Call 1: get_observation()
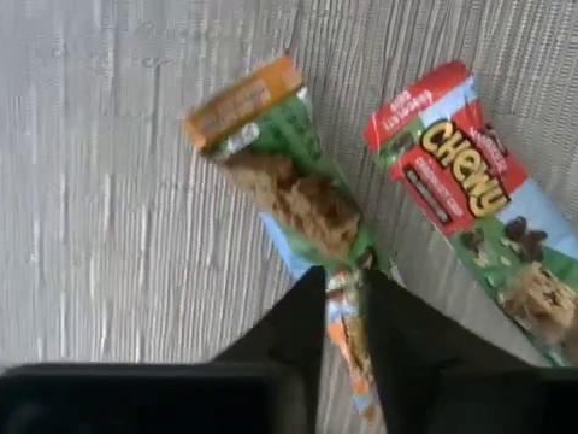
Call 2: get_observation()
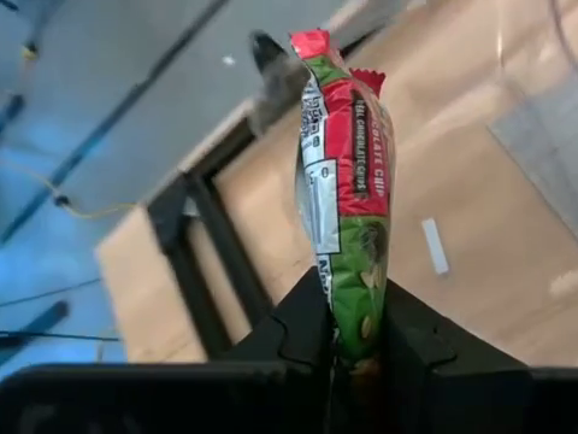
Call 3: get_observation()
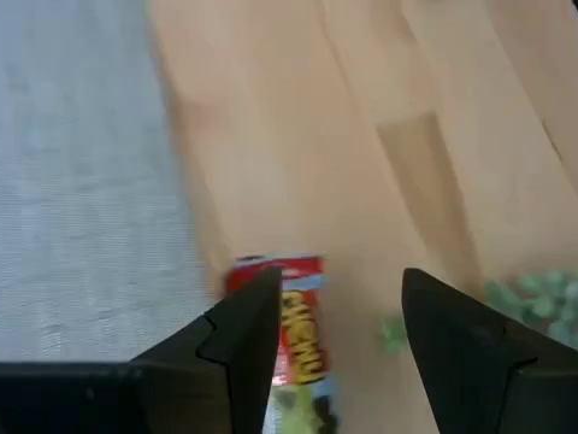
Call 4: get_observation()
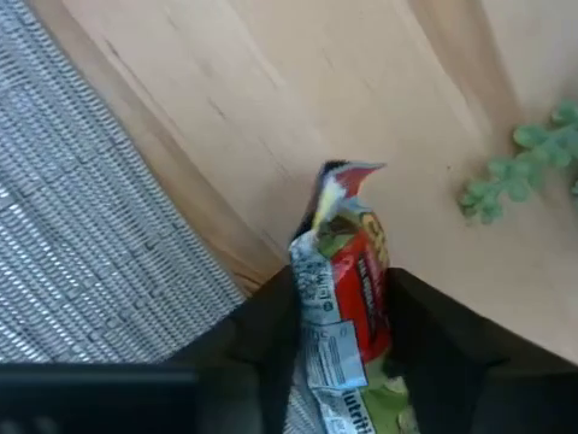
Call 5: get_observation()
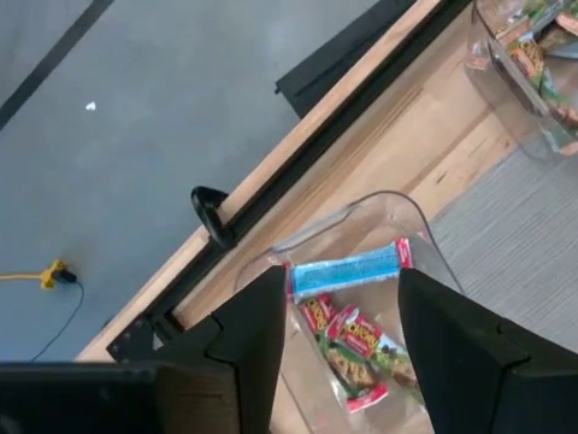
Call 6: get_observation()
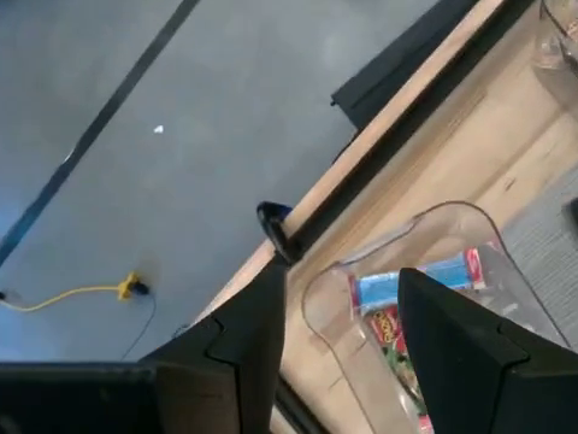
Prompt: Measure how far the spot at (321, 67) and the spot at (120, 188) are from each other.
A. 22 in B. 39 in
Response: B.

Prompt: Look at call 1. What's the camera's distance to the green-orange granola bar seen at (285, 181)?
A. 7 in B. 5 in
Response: B.

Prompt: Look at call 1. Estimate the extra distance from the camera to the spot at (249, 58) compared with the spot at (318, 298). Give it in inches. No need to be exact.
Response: 2 in.

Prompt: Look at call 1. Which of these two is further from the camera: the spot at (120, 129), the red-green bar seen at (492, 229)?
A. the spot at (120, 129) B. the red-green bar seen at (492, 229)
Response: A.

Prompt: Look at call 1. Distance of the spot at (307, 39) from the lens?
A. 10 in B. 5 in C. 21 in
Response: B.

